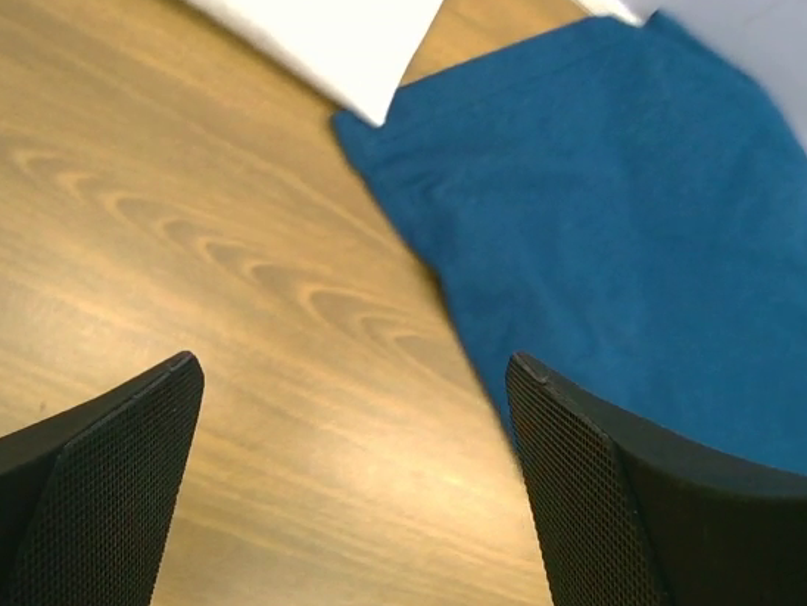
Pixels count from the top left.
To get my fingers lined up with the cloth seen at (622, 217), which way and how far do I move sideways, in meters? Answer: right: 0.189 m
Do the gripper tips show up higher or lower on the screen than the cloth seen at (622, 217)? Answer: lower
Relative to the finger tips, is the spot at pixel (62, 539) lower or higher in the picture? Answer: lower
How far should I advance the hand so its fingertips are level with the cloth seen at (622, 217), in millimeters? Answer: around 234 mm
